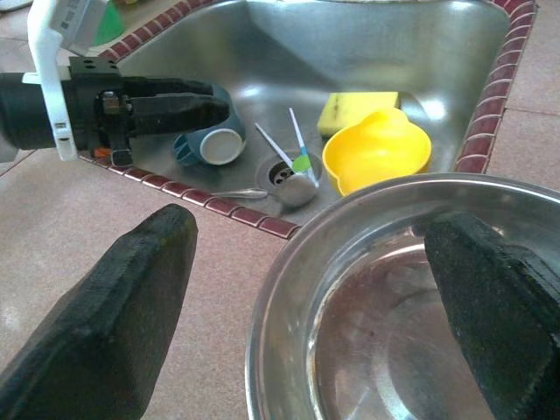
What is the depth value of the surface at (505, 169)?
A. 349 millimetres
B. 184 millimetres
B.
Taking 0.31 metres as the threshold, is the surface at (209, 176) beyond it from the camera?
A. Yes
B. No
A.
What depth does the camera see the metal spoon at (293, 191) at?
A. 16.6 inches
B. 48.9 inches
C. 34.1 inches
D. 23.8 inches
A.
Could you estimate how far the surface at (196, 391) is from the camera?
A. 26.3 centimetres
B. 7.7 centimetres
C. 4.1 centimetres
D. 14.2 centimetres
D.
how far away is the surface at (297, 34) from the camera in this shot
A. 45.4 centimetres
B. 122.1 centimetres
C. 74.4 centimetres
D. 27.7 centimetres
A.
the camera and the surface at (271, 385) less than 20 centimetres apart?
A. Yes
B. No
A.
